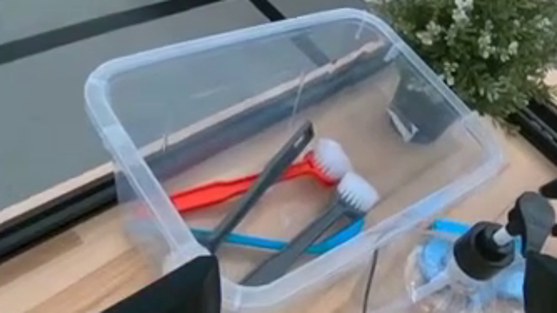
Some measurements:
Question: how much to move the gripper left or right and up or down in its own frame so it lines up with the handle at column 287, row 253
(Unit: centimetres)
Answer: 4.5 centimetres to the left / 14.8 centimetres down

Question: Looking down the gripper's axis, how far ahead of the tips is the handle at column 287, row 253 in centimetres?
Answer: 31.0 centimetres

